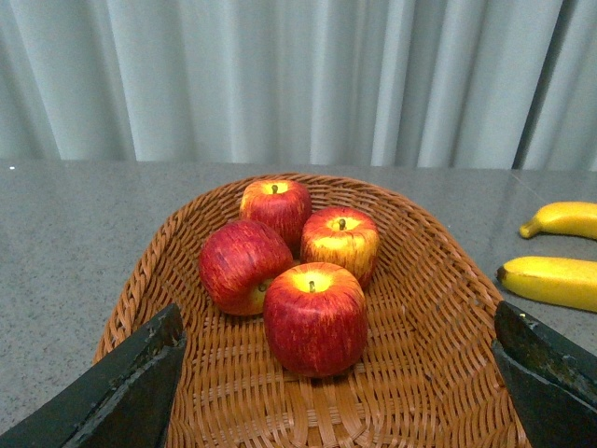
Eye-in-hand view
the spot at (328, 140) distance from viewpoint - 24.6 inches
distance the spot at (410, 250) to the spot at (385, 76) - 13.9 inches
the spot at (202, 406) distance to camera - 9.1 inches
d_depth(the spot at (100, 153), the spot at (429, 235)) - 13.3 inches
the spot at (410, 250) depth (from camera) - 12.8 inches
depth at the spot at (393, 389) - 9.5 inches
